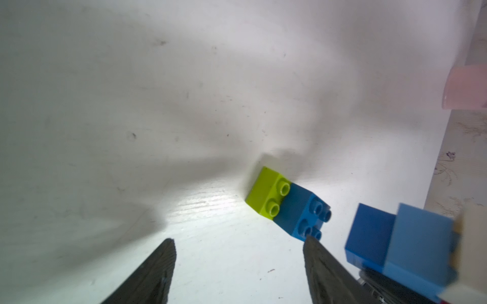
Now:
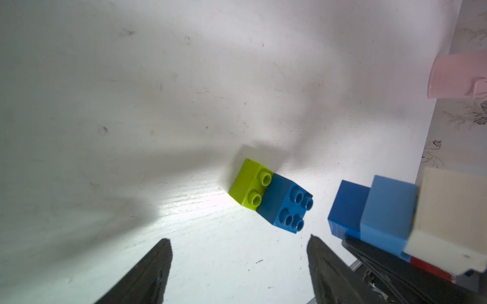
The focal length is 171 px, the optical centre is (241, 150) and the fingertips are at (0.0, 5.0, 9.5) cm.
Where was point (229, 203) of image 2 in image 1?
[245, 211]
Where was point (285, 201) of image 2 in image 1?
[304, 212]
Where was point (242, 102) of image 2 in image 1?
[262, 110]
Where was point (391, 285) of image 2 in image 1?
out of view
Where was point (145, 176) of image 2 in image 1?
[167, 182]
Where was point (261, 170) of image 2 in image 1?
[280, 179]
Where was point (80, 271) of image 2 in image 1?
[102, 273]
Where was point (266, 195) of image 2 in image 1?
[283, 205]
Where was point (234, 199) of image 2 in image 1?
[251, 207]
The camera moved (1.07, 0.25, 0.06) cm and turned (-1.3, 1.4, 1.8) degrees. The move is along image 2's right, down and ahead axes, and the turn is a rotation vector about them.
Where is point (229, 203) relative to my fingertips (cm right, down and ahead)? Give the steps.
Match in image 1: (245, 211)
Lens distortion: small
With the camera's turn undone = (245, 211) rotated by (1.3, -1.4, -1.8) degrees = (243, 207)
Parallax in x = 243 - 229 = 14 px
Pixels from centre = 243 - 241 = 2 px
Depth = (focal length × move right - pixels from centre × move ahead) / parallax = (171 × 1.07 - 2 × 0.06) / 14 = (182.97 - 0.12) / 14 = 182.85 / 14 = 13.1 cm
Right of the camera ≈ -0.9 cm
Down from the camera ≈ 3.9 cm
Offset = (right, down, depth) - fingertips = (-0.9, 3.9, 13.1) - (0.0, 5.0, 9.5) = (-0.9, -1.1, 3.6) cm
Is that point where the fingertips would close? no
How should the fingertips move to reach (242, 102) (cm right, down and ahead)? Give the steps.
Match in image 1: (262, 110)
Lens distortion: small
With the camera's turn undone = (262, 110) rotated by (1.3, -1.4, -1.8) degrees = (257, 105)
Parallax in x = 257 - 242 = 15 px
Pixels from centre = 257 - 241 = 16 px
Depth = (focal length × move right - pixels from centre × move ahead) / parallax = (171 × 1.07 - 16 × 0.06) / 15 = (182.97 - 0.96) / 15 = 182.01 / 15 = 12.1 cm
Right of the camera ≈ 0.1 cm
Down from the camera ≈ -3.2 cm
Offset = (right, down, depth) - fingertips = (0.1, -3.2, 12.1) - (0.0, 5.0, 9.5) = (0.1, -8.2, 2.6) cm
Is that point where the fingertips would close? no
